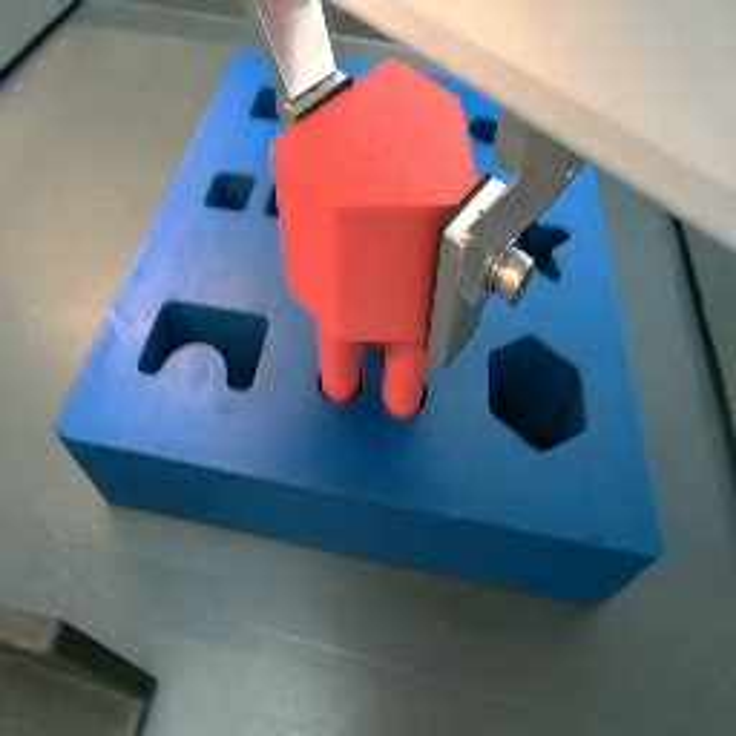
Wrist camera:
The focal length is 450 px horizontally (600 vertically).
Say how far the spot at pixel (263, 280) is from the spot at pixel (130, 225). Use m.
0.145
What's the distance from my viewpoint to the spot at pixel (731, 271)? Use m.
0.261
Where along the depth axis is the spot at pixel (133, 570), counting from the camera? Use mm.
197
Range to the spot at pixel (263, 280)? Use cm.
20.8
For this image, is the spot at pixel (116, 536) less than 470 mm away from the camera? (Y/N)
Y
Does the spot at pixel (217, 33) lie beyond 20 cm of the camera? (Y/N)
Y
